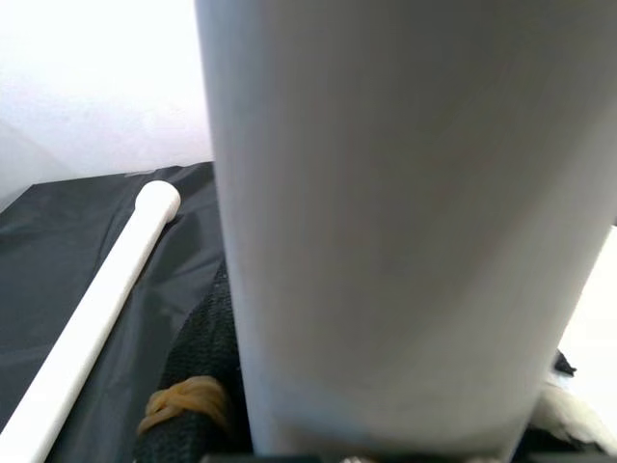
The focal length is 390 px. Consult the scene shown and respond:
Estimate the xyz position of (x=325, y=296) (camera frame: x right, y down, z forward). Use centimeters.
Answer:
(0.3, 1.0, 5.4)

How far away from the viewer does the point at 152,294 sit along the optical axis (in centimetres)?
34.4

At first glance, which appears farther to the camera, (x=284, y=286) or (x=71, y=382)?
(x=71, y=382)

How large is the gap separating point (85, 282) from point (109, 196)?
0.210 m

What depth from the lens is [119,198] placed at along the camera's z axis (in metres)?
0.529

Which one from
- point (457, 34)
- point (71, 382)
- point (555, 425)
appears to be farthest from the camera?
point (71, 382)

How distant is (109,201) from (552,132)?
0.562 meters

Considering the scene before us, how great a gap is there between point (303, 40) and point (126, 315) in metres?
0.330

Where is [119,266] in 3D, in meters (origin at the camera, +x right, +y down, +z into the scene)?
(-0.177, 0.038, 0.366)

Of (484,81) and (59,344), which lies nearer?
(484,81)

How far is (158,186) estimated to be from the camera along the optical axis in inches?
17.63

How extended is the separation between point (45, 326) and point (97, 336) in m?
0.052

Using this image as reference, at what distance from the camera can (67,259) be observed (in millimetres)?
395

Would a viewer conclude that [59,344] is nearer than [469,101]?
No

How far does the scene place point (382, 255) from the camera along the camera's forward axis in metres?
0.050

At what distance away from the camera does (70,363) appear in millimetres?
274

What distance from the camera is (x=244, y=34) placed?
0.044 meters

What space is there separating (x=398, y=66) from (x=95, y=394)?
0.965ft

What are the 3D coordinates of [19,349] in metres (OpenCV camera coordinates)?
(-0.216, 0.093, 0.293)

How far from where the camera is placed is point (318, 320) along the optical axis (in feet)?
0.185

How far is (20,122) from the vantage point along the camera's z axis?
2.021 ft

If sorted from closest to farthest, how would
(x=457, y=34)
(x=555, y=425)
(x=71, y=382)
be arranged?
(x=457, y=34) → (x=555, y=425) → (x=71, y=382)
